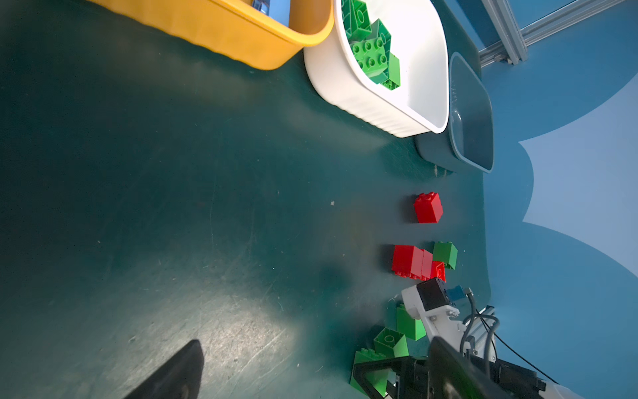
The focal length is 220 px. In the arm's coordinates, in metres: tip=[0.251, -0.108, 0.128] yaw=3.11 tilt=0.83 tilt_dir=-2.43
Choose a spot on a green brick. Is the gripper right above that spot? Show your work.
Green brick: at (410, 327)
Where the gripper would land: (222, 289)
Error right in the picture ≈ 0.266 m
Error up in the picture ≈ -0.090 m
Picture right, in the arm's axes = (cos(yaw), sin(yaw)) = (cos(3.11), sin(3.11)) = (-1.000, 0.032)
Picture up, in the arm's axes = (-sin(yaw), cos(yaw)) = (-0.032, -1.000)
Move = error right × picture right + error up × picture up = 0.266 × (-1.000, 0.032) + (-0.090) × (-0.032, -1.000) = (-0.263, 0.099) m
Target = tip + move = (0.251, -0.108) + (-0.263, 0.099) = (-0.012, -0.009) m
Distance to move = √((-0.263)² + 0.099²) = 0.281 m
Lined up (within 0.02 m)? 0.281 ≥ 0.02, so no
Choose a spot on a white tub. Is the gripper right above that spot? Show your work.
White tub: at (408, 110)
Where the gripper would land: (222, 289)
Error right in the picture ≈ 0.187 m
Error up in the picture ≈ 0.176 m
Picture right, in the arm's axes = (cos(yaw), sin(yaw)) = (cos(3.11), sin(3.11)) = (-1.000, 0.032)
Picture up, in the arm's axes = (-sin(yaw), cos(yaw)) = (-0.032, -1.000)
Move = error right × picture right + error up × picture up = 0.187 × (-1.000, 0.032) + 0.176 × (-0.032, -1.000) = (-0.193, -0.170) m
Target = tip + move = (0.251, -0.108) + (-0.193, -0.170) = (0.058, -0.278) m
Distance to move = √((-0.193)² + (-0.170)²) = 0.257 m
Lined up (within 0.02 m)? 0.257 ≥ 0.02, so no
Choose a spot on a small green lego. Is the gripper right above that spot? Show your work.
Small green lego: at (446, 252)
Where the gripper would land: (222, 289)
Error right in the picture ≈ 0.401 m
Error up in the picture ≈ 0.006 m
Picture right, in the arm's axes = (cos(yaw), sin(yaw)) = (cos(3.11), sin(3.11)) = (-1.000, 0.032)
Picture up, in the arm's axes = (-sin(yaw), cos(yaw)) = (-0.032, -1.000)
Move = error right × picture right + error up × picture up = 0.401 × (-1.000, 0.032) + 0.006 × (-0.032, -1.000) = (-0.401, 0.007) m
Target = tip + move = (0.251, -0.108) + (-0.401, 0.007) = (-0.150, -0.101) m
Distance to move = √((-0.401)² + 0.007²) = 0.401 m
Lined up (within 0.02 m)? 0.401 ≥ 0.02, so no
